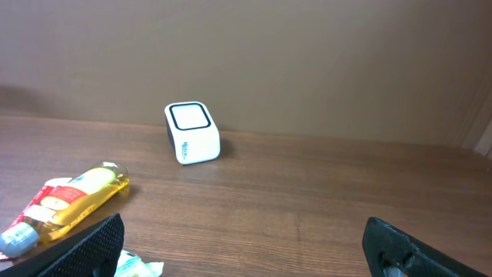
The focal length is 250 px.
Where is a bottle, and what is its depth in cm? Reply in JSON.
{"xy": [54, 214], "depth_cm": 29.8}
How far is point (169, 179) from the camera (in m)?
0.435
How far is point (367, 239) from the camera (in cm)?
9.1
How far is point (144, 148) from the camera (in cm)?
53.1
